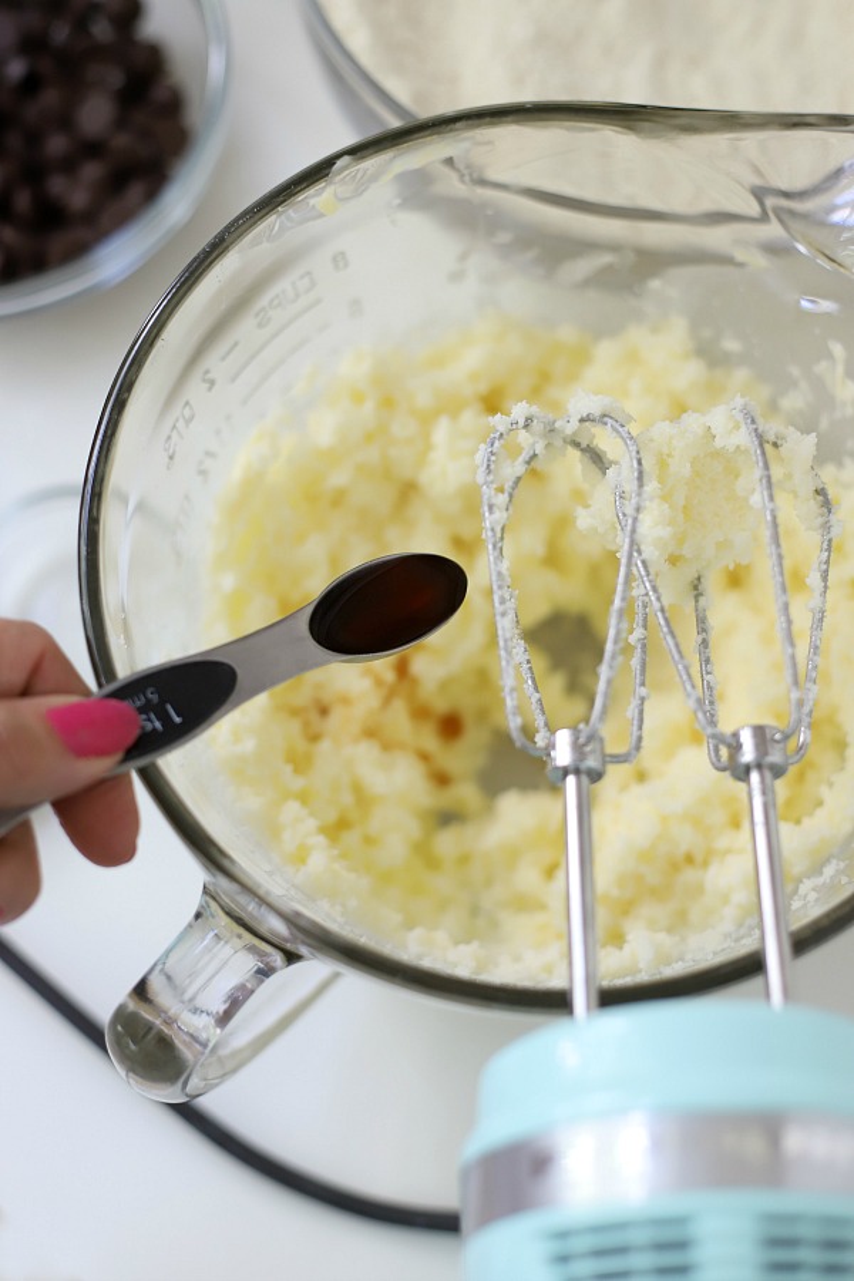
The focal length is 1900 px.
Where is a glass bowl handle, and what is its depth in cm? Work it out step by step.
Location: (204, 1007)
Opposite edges: (124, 1078), (275, 947)
Size in pixels = √((275 − 124)² + (1078 − 947)²) = 200 px
Real size ≈ 5.9 cm
Distance from the camera = focal length × real size / size in pixels = 1900 × 5.9 / 200 = 56.0 cm
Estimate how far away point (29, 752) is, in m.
0.542
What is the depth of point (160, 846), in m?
0.718
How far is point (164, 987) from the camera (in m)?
0.558
